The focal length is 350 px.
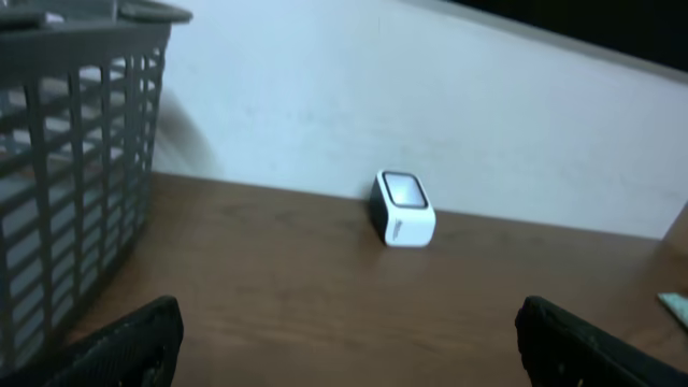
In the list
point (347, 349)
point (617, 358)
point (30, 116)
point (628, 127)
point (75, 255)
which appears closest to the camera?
point (617, 358)

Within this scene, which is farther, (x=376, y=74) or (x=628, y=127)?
(x=628, y=127)

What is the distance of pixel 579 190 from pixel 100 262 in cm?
86.1

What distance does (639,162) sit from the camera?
745 mm

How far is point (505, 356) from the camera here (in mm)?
425

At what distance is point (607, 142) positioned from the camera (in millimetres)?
708

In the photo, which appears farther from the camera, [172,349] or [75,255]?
[75,255]

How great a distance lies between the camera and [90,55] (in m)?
0.218

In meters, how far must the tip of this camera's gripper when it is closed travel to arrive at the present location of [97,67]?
0.246

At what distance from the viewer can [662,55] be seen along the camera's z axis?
24.65 inches

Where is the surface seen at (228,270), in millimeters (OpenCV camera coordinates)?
(-146, 94, 430)

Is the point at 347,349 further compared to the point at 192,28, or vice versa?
the point at 192,28

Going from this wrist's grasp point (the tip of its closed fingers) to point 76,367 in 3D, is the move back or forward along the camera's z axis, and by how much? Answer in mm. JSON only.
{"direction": "back", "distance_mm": 31}

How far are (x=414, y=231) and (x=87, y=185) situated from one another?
42.7 centimetres

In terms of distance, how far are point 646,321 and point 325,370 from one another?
0.550 m

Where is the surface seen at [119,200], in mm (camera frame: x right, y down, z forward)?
(-213, 6, 325)

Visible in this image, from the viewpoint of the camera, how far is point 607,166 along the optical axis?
737 mm

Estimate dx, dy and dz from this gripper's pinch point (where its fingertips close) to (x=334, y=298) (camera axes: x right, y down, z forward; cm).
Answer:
(-1.3, 9.6, 34.1)

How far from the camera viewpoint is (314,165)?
2.056 feet

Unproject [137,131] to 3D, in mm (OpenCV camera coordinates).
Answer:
(-199, -59, 329)

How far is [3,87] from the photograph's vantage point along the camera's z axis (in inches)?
6.41

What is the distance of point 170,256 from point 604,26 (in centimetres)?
76.0

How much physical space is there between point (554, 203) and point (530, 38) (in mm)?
367

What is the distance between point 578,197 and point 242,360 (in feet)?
2.512

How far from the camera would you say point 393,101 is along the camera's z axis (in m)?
0.596

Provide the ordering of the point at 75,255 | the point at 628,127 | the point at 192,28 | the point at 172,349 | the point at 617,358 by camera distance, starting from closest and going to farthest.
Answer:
the point at 617,358 < the point at 172,349 < the point at 75,255 < the point at 192,28 < the point at 628,127

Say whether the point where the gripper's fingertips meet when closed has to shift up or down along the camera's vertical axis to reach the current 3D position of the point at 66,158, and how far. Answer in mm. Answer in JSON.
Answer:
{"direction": "up", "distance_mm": 58}
